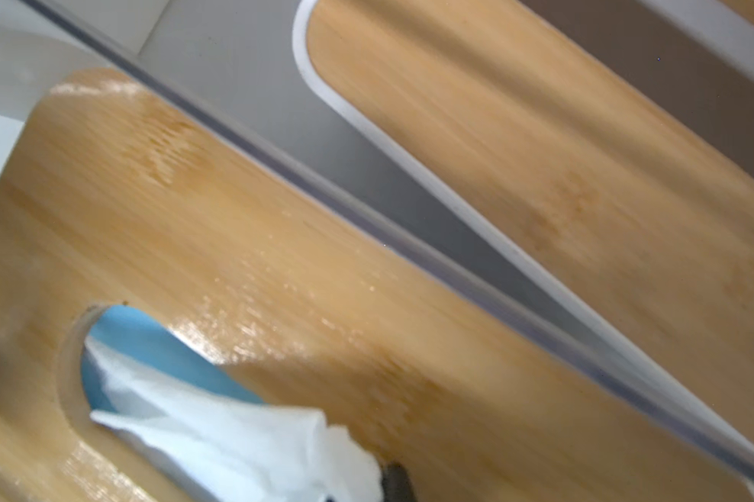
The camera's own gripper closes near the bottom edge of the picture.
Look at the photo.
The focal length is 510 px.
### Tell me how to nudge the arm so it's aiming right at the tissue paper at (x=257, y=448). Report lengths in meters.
0.020 left and 0.004 up

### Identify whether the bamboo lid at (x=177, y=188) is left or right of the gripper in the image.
left

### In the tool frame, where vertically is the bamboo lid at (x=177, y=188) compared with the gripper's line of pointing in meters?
0.040 up

